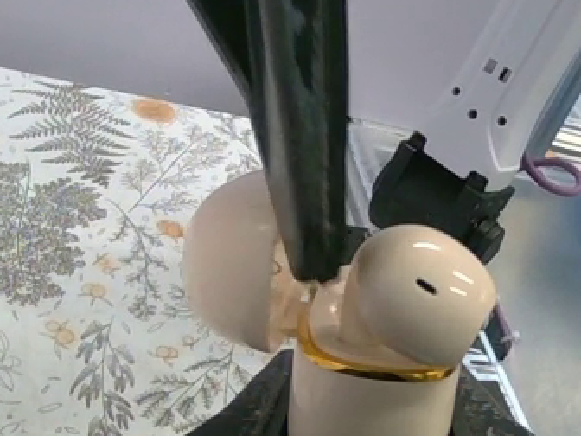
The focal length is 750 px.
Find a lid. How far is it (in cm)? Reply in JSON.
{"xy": [234, 269], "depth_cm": 9.1}
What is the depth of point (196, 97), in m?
0.758
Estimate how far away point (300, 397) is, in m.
0.095
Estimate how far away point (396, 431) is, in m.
0.092
